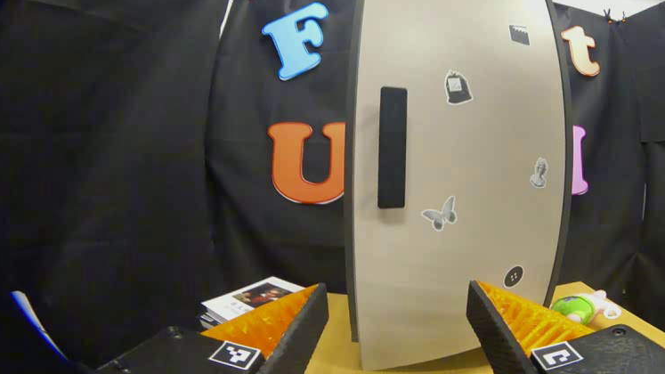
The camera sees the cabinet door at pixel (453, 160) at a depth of 31 centimetres.
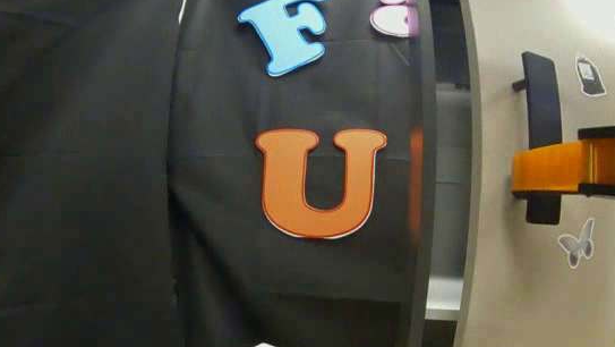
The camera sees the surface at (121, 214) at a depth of 80 centimetres.
